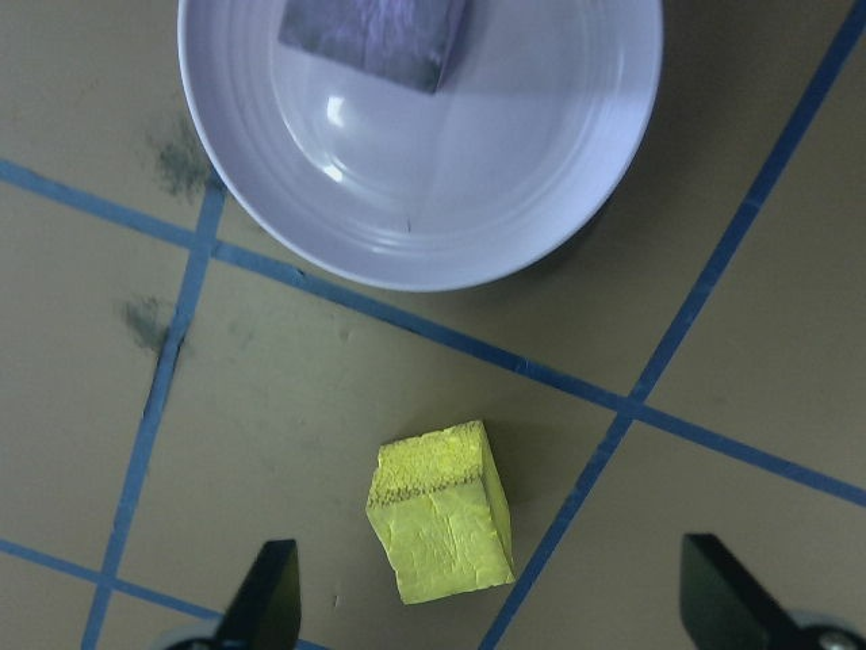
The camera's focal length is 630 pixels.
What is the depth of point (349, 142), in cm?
29.2
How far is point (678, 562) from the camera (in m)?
0.38
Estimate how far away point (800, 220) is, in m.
0.30
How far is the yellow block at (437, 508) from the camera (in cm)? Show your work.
Actual span ≈ 8.1 cm
Edge pixels: (418, 437), (459, 591)
Span in pixels = sqrt((459 - 418)^2 + (591 - 437)^2) = 159 px
Distance from the camera = focal length * actual span / span in pixels = 630 * 8.1 / 159 = 32.1 cm
